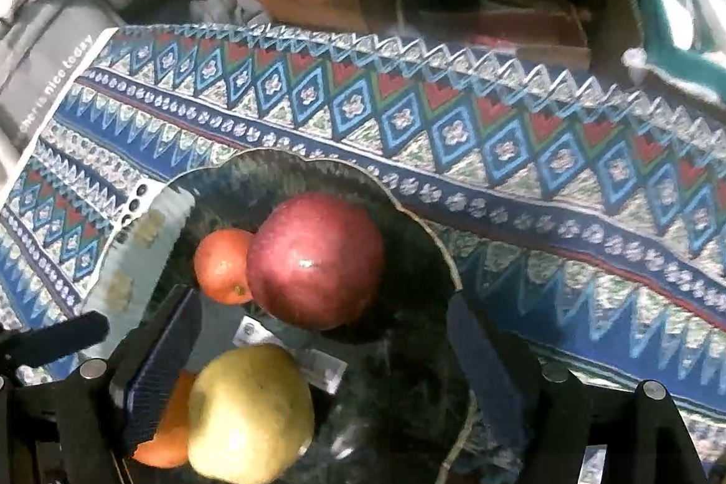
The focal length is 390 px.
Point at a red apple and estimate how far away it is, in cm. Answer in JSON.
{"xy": [317, 268], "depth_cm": 16.1}
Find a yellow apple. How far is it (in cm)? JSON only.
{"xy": [249, 414], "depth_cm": 14.5}
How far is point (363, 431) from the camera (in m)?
0.18
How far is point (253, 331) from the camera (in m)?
0.23
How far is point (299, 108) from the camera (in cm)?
27.7
